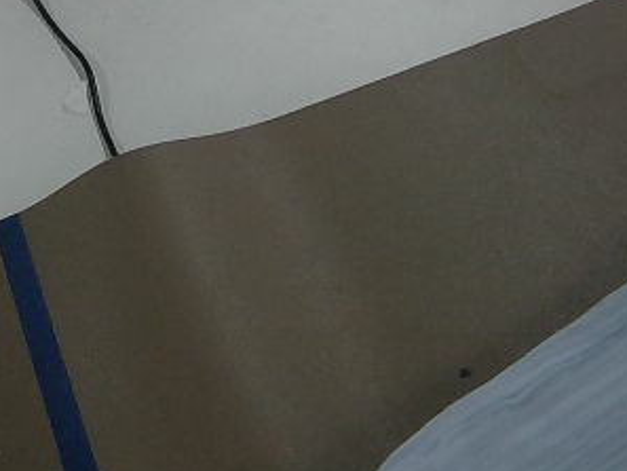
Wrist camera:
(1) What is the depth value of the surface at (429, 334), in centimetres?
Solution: Close to 32.1 centimetres.
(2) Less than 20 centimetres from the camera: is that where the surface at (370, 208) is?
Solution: no
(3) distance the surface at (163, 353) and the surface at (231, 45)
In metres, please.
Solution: Looks like 0.251 metres.
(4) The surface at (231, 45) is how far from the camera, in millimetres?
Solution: Somewhere near 524 millimetres.
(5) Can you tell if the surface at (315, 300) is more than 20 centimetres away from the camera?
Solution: yes
